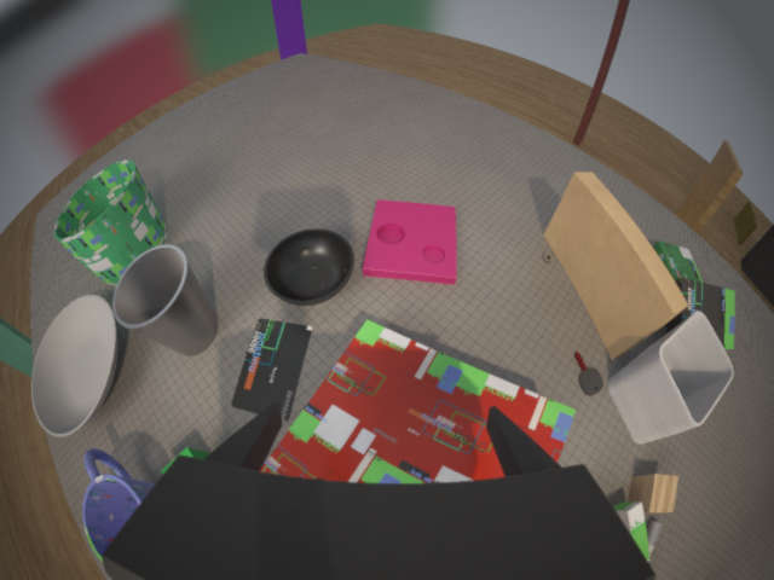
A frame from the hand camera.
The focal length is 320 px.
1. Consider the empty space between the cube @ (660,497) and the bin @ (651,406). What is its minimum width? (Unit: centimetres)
around 3.2 centimetres
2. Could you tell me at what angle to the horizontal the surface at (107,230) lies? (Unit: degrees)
around 88°
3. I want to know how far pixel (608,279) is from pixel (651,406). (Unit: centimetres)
around 12.0 centimetres
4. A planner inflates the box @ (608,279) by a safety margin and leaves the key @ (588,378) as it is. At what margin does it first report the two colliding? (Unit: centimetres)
around 2.5 centimetres
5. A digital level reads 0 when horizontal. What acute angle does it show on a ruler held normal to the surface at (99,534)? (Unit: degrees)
around 1°
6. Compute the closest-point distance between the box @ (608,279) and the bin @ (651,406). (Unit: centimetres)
around 1.0 centimetres
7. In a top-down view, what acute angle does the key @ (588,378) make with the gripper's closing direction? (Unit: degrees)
around 71°
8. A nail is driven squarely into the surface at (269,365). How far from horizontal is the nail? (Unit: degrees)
around 90°
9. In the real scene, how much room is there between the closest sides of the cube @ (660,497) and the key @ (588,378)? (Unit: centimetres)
around 9.0 centimetres
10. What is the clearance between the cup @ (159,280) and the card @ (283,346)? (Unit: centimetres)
around 3.8 centimetres
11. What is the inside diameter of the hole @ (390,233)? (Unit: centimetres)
around 2.9 centimetres
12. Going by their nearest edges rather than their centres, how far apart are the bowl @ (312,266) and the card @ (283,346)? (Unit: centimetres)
around 1.8 centimetres
